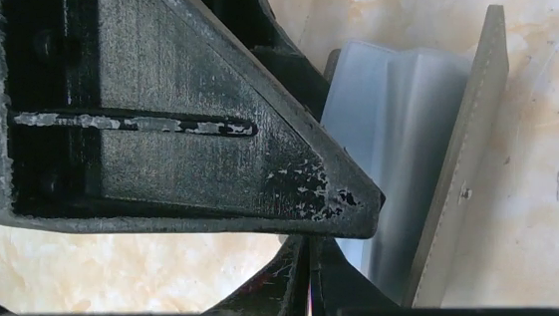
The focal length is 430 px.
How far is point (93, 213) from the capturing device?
10.0 centimetres

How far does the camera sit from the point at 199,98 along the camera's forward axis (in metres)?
0.10

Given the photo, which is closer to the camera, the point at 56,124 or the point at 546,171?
the point at 56,124

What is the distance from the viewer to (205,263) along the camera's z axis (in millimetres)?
254

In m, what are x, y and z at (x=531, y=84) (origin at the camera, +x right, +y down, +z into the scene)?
(0.105, -0.031, 0.170)

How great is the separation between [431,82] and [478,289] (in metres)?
0.09

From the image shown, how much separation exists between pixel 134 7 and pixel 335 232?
0.07 metres

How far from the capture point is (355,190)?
9.5 cm

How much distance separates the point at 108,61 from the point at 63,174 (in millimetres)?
28

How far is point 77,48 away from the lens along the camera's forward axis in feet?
0.34

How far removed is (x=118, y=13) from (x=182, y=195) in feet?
0.14

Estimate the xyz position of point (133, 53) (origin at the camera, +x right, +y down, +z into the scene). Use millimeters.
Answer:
(-32, -23, 100)

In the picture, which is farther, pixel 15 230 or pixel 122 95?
pixel 15 230

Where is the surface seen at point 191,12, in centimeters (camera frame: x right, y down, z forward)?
(-1.8, -3.0, 9.1)

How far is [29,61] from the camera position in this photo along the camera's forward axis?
3.73 inches

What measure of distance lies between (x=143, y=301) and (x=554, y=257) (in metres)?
0.23

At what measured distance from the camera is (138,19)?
0.10 m

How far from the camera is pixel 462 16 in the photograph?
189mm

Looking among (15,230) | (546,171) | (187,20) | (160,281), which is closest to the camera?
(187,20)

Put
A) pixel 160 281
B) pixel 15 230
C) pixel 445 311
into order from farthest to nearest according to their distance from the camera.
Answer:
1. pixel 15 230
2. pixel 160 281
3. pixel 445 311

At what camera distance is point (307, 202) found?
9.8 cm

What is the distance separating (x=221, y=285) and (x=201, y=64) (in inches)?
6.96
